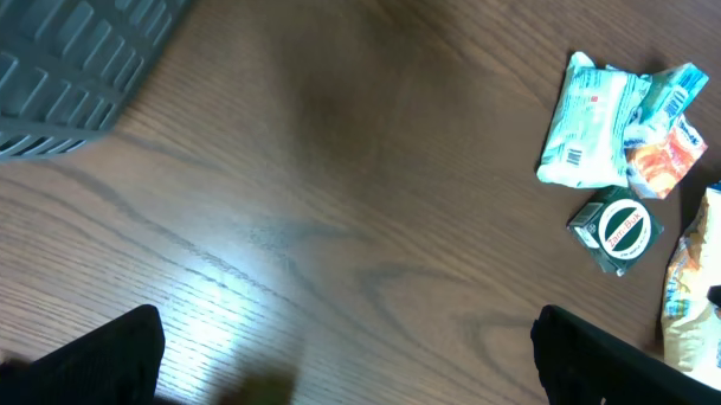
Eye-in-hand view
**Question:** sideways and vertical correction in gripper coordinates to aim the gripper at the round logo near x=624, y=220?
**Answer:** Right 25.9 cm, down 10.7 cm.

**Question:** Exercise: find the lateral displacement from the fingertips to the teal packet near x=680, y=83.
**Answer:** Right 29.1 cm.

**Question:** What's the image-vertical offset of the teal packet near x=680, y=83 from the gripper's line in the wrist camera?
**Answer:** Up 1.2 cm.

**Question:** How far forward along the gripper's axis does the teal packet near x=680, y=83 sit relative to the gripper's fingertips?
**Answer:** 26.9 cm.

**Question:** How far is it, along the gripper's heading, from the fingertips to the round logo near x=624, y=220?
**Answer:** 23.7 cm.

